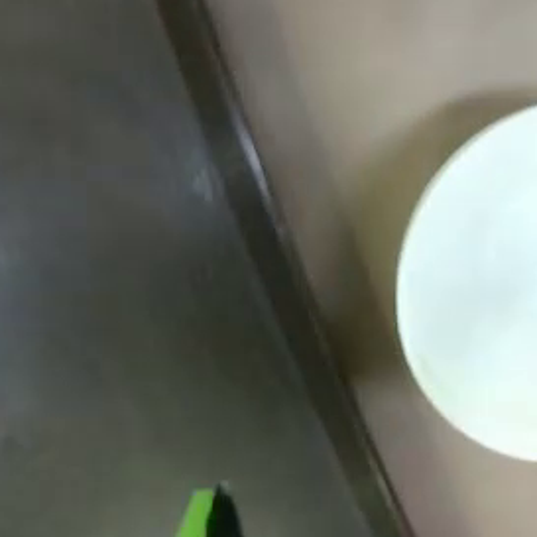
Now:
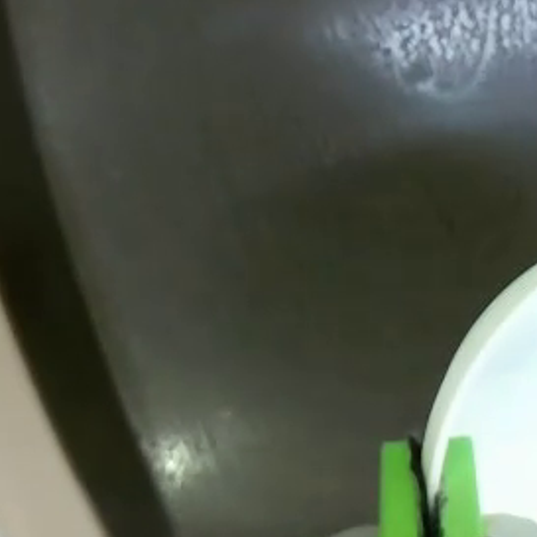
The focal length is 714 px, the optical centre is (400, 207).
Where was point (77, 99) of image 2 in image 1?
out of view
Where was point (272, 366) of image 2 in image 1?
out of view
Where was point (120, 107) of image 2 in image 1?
out of view
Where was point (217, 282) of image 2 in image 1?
out of view
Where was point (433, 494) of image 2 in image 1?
on the gripper
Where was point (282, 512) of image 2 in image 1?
out of view
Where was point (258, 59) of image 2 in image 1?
out of view
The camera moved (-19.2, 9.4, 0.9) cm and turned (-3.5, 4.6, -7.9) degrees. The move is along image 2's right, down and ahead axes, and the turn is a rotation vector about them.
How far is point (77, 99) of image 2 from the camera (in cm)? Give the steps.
In image 1: out of view, so can't triangulate
Depth ≈ 21.0 cm
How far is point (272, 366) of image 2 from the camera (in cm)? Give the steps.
In image 1: out of view, so can't triangulate
Depth ≈ 24.2 cm
